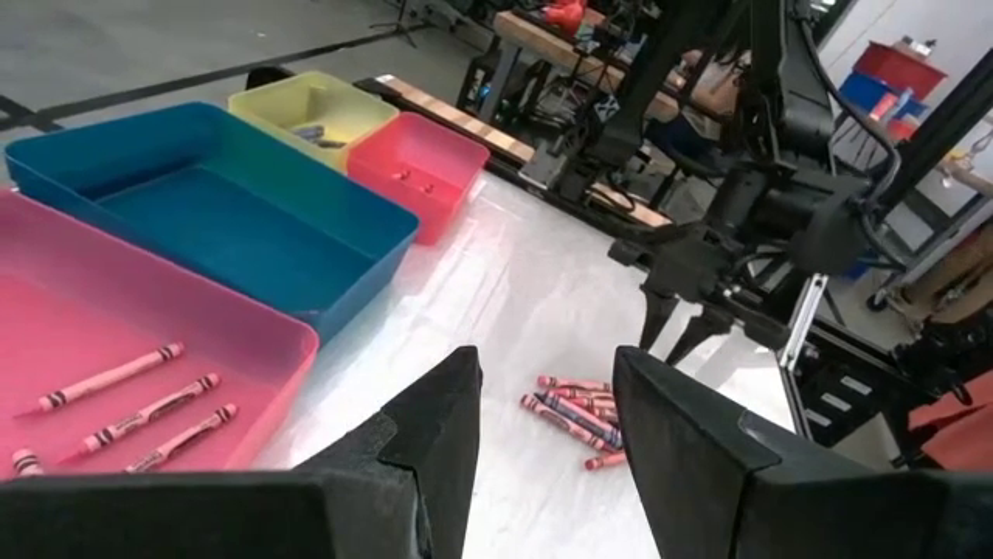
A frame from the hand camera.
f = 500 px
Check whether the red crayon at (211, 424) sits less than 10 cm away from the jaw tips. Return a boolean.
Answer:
False
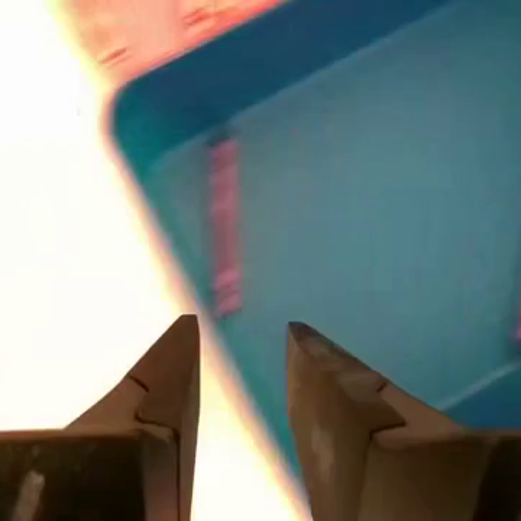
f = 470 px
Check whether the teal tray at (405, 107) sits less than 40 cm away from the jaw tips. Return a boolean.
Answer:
True
